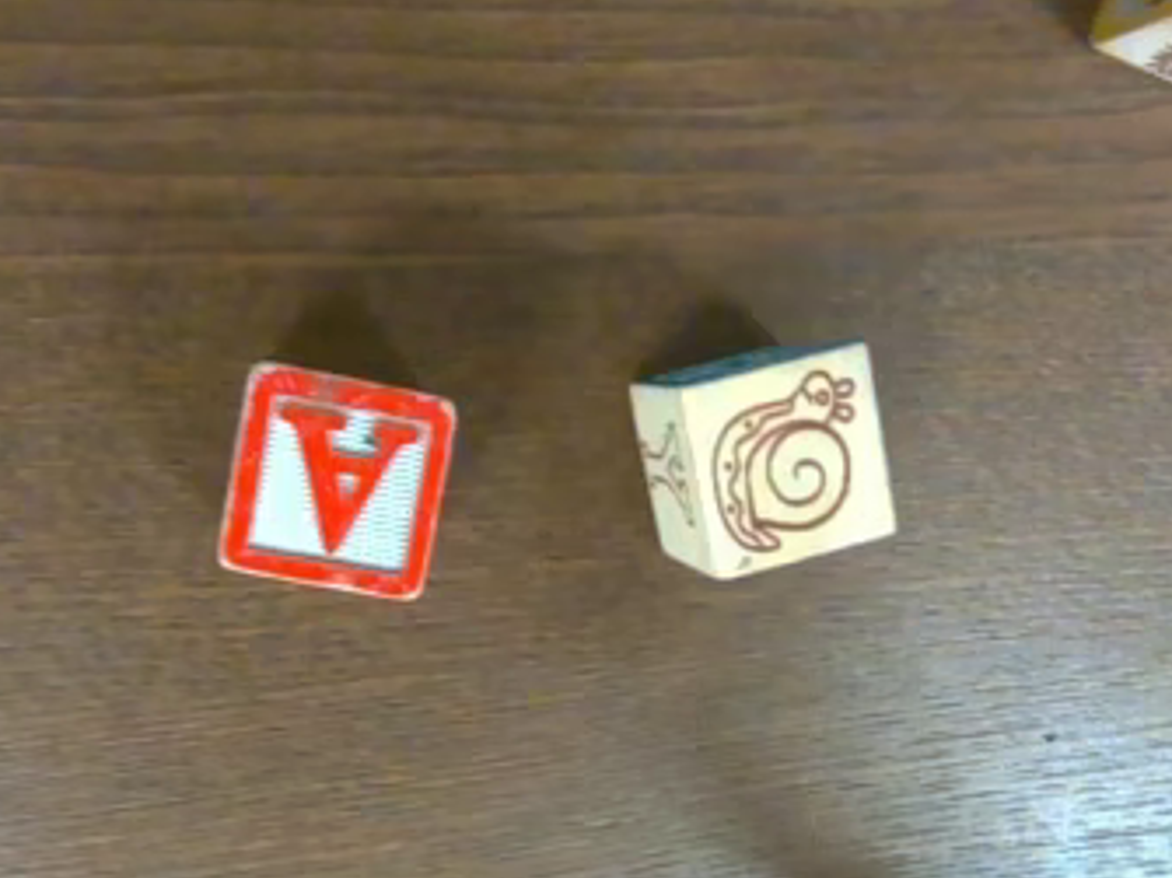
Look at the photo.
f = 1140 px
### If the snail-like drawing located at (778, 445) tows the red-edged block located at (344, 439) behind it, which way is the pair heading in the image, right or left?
right

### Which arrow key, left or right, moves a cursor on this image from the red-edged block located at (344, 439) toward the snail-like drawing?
right

